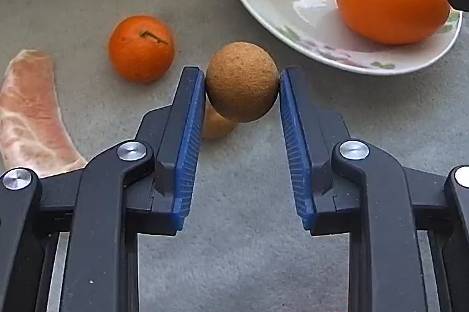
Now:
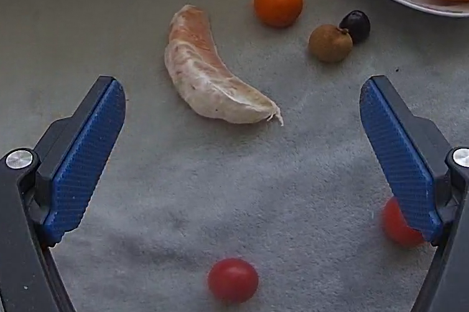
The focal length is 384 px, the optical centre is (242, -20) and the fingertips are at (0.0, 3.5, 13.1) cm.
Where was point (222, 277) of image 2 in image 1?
out of view
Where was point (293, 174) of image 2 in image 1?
[159, 295]
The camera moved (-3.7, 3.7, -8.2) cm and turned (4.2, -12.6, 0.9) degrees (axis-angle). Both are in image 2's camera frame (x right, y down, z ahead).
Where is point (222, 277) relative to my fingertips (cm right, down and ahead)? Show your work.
In image 1: out of view, so can't triangulate
Depth by eye ≈ 13.9 cm
Right of the camera ≈ -0.9 cm
Down from the camera ≈ 13.9 cm
From the fingertips = (right, down, depth) - fingertips = (-0.9, 13.9, 13.9) - (0.0, 3.5, 13.1) = (-0.9, 10.4, 0.8) cm
Between the fingers? no
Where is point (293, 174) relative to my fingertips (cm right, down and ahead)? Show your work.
In image 1: (159, 295)
Lens distortion: too large to triangulate
Depth by eye ≈ 20.0 cm
Right of the camera ≈ 2.9 cm
Down from the camera ≈ 11.2 cm
From the fingertips = (right, down, depth) - fingertips = (2.9, 11.2, 20.0) - (0.0, 3.5, 13.1) = (2.9, 7.7, 6.9) cm
Between the fingers? no
